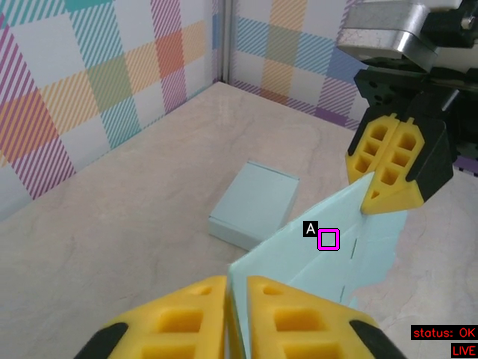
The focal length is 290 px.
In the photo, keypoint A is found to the right of the gripper.
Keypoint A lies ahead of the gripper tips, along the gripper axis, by 6.7cm.
